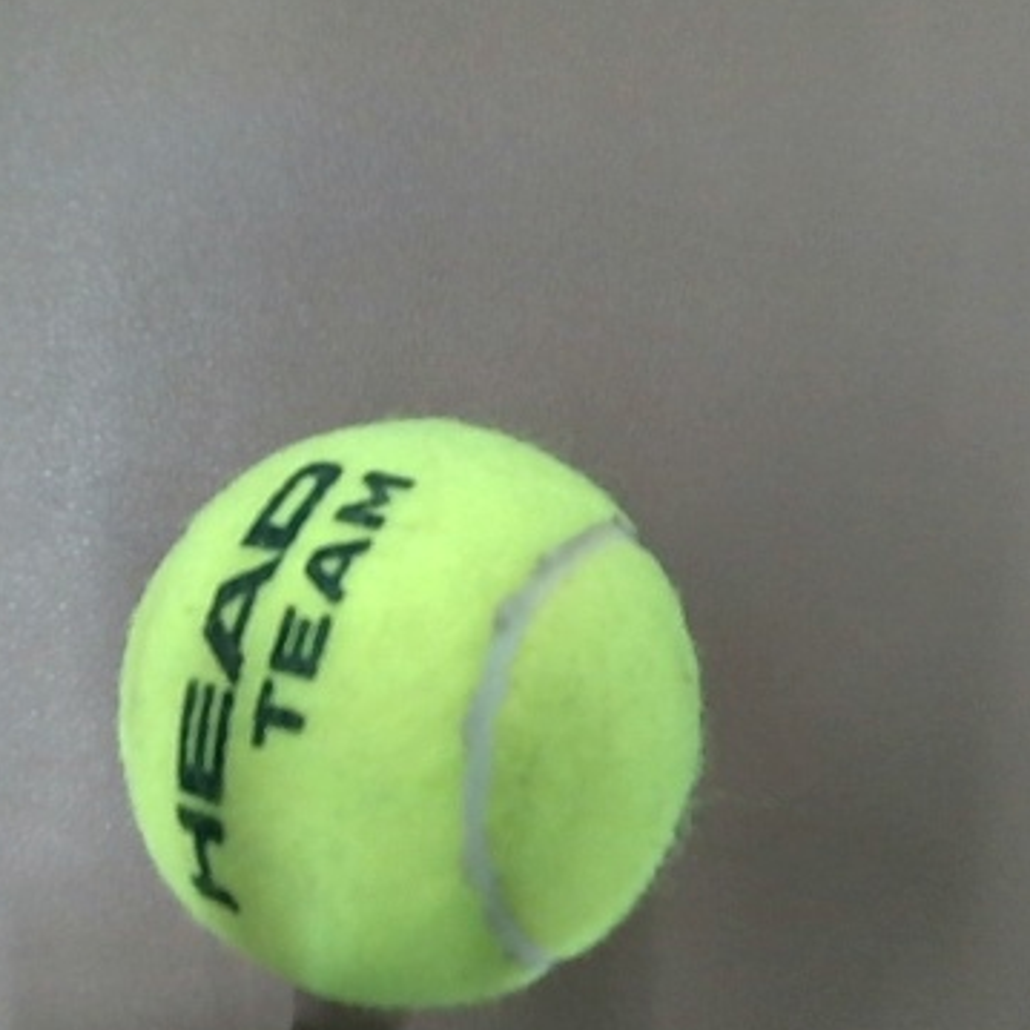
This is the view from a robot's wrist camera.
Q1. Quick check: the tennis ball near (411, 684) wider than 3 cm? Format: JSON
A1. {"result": true}

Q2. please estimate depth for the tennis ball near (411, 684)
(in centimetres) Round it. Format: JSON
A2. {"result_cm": 10}

